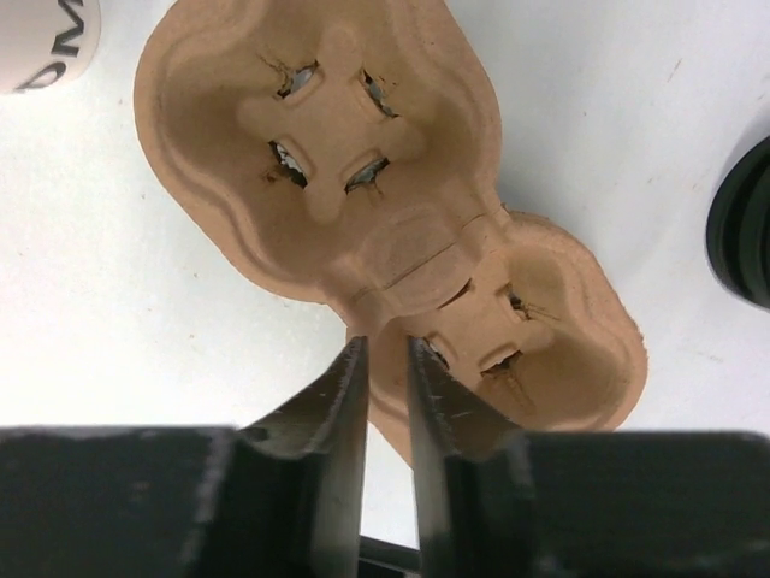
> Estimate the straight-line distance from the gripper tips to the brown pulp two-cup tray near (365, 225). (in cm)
4.5 centimeters.
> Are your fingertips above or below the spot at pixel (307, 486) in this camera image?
Above.
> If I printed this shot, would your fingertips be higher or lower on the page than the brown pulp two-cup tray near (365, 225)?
Lower.
